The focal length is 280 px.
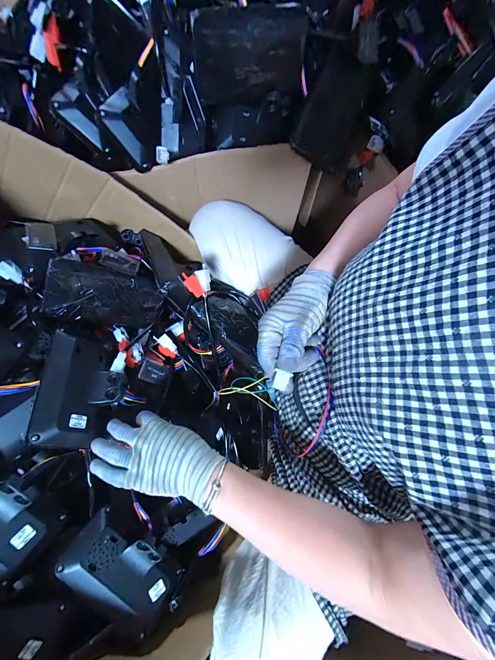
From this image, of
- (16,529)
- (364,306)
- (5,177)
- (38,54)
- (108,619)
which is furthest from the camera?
(38,54)

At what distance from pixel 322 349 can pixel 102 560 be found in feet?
1.273

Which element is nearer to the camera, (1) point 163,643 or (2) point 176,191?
(1) point 163,643

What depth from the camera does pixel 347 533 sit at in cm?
26.0

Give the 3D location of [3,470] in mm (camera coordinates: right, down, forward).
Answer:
(-289, 166, 295)

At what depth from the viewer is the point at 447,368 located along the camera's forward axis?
0.632 ft

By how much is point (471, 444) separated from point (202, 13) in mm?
539

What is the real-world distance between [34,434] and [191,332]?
0.260m

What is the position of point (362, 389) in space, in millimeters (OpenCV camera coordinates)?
(98, 52, 241)

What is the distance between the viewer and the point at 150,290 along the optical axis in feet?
1.425

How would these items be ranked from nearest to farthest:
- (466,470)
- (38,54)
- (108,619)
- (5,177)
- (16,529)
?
(466,470)
(16,529)
(108,619)
(5,177)
(38,54)

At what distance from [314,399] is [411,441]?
0.145 metres

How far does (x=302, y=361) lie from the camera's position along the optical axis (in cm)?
30.8

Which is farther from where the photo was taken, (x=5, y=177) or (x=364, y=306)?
(x=5, y=177)

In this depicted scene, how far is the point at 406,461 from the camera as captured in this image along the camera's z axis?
203 millimetres

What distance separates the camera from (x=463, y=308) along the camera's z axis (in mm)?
188

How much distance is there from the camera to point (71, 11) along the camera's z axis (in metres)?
0.457

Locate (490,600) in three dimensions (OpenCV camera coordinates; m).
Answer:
(0.128, 0.144, 0.145)

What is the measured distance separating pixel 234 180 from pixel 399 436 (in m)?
0.484

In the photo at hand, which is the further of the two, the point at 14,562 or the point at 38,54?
the point at 38,54

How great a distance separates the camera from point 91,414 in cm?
35.6

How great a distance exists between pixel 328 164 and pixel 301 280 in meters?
0.286

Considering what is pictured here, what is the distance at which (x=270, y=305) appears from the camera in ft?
1.590
